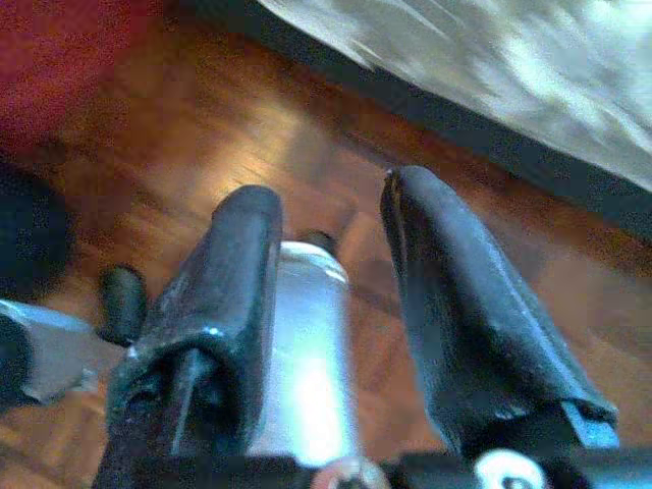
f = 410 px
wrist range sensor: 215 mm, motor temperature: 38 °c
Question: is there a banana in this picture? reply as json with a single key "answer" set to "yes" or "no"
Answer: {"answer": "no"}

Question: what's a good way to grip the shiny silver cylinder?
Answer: around its sides, firmly but gently

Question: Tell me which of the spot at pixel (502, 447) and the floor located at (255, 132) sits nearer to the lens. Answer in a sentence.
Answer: It looks like the spot at pixel (502, 447) is nearer.

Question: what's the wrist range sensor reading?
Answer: 215 mm

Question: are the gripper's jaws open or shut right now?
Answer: open

